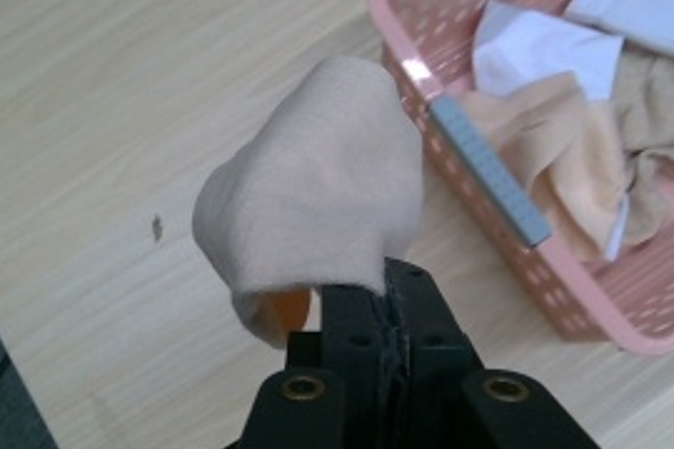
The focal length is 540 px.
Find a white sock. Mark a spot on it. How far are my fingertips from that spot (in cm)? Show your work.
Where the fingertips would meet: pixel (373, 308), depth ~ 11.2 cm
White sock: pixel (532, 46), depth ~ 31.7 cm
Ahead = object depth - fingertip depth = 31.7 - 11.2 = 20.5 cm
Right of the fingertips ~ 11.4 cm
Down from the fingertips ~ -14.2 cm
Total distance = sqrt(ahead**2 + right**2 + down**2) = sqrt(20.5**2 + 11.4**2 + (-14.2)**2) = 27.4 cm
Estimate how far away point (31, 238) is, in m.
0.324
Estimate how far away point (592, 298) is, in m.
0.225
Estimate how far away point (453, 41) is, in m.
0.335
